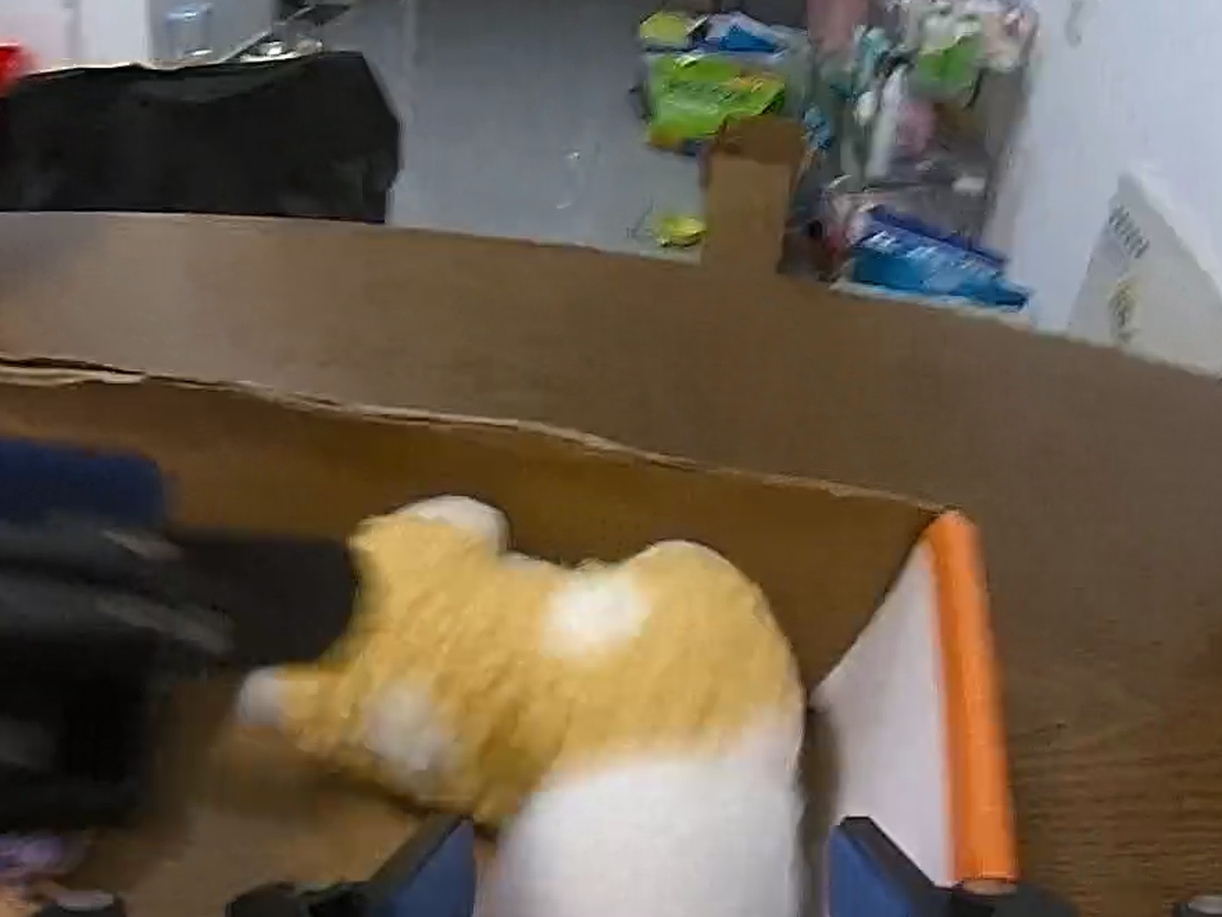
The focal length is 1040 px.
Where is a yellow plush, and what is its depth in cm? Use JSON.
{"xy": [485, 667], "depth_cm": 18.3}
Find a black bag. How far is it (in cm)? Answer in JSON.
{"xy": [277, 139], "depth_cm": 89.4}
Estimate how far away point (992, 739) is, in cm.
16.0
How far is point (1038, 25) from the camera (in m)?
1.486
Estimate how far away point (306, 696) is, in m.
0.188
